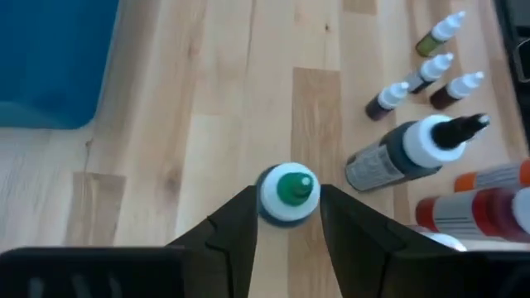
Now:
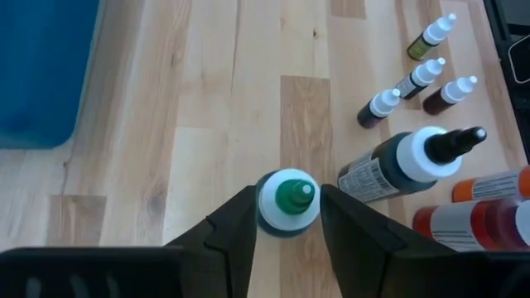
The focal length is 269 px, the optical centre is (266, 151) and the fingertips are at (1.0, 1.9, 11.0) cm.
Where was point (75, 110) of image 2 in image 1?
[97, 93]
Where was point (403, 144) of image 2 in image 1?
[410, 131]
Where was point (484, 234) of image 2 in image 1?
[485, 220]
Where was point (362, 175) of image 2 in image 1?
[369, 161]
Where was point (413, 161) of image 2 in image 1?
[419, 147]
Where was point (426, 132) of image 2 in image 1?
[431, 120]
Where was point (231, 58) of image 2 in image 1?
[245, 49]
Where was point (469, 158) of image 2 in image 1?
[471, 154]
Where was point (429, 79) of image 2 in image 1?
[436, 74]
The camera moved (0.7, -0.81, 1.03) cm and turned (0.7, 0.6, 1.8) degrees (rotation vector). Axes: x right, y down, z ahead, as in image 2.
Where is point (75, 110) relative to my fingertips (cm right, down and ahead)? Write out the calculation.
Same point in image 1: (97, 93)
Lens distortion: small
Corrected for the turn = (97, 93) rotated by (-0.7, -0.6, -1.8) degrees = (92, 101)
Disparity in x = 92 - 75 = 17 px
Pixels from centre = 92 - 266 = -174 px
Depth = (focal length * move right - pixels from centre * move ahead) / disparity = (269 * 0.7 - (-174) * 1.03) / 17 = (188.3 - (-179.22)) / 17 = 367.52 / 17 = 21.6 cm
Right of the camera ~ -15.5 cm
Down from the camera ~ -3.3 cm
From the fingertips = (right, down, depth) - fingertips = (-15.5, -3.3, 21.6) - (1.0, 1.9, 11.0) = (-16.5, -5.2, 10.6) cm
If I closed now, would that point be between the fingertips? no
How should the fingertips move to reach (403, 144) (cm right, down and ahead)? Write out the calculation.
Same point in image 1: (410, 131)
Lens distortion: small
Corrected for the turn = (410, 131) rotated by (-0.7, -0.6, -1.8) degrees = (406, 130)
Disparity in y = 130 - 144 = -14 px
Pixels from centre = 130 - 151 = -21 px
Depth = (focal length * move down - pixels from centre * move ahead) / disparity = (269 * (-0.81) - (-21) * 1.03) / (-14) = (-217.89 - (-21.63)) / (-14) = -196.26 / (-14) = 14.0 cm
Right of the camera = (x - centre x) * depth / focal length = (403 - 266) * 14.0 / 269 = 7.1 cm
Down from the camera = (y - centre y) * depth / focal length = (144 - 151) * 14.0 / 269 = -0.4 cm
From the fingertips = (right, down, depth) - fingertips = (7.1, -0.4, 14.0) - (1.0, 1.9, 11.0) = (6.1, -2.3, 3.0) cm
If I closed now, would that point be between the fingertips? no
